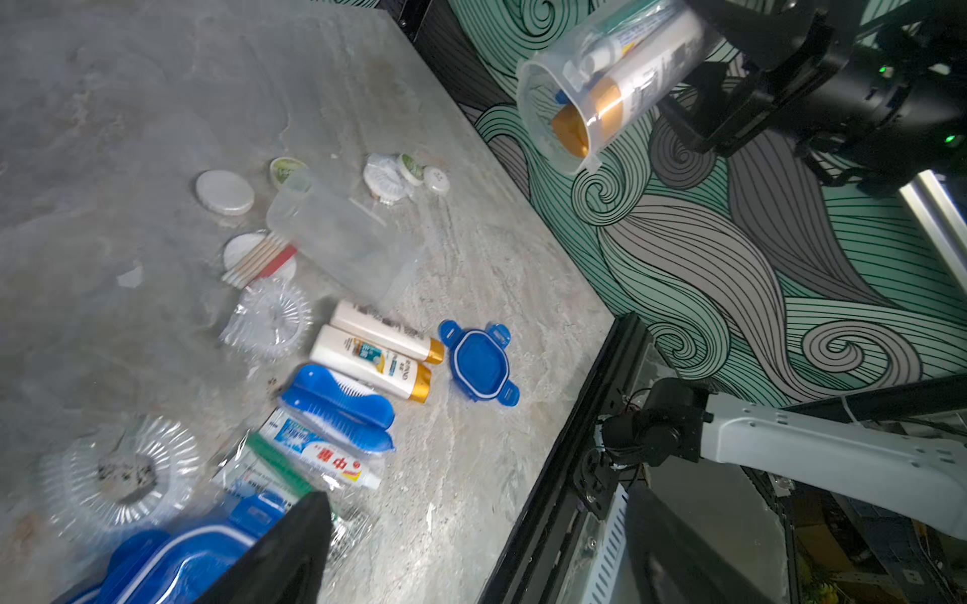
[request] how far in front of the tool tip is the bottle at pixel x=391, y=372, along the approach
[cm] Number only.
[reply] 21.0
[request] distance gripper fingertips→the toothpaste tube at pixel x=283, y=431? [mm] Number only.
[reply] 253
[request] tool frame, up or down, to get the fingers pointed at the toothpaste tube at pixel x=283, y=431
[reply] down
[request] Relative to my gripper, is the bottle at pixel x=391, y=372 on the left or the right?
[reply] left
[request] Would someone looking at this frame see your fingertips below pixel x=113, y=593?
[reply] no
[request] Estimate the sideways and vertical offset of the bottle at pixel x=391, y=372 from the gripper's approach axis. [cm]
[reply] left: 8.4, then down: 11.7
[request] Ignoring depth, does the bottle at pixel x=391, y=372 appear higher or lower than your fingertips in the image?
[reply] higher
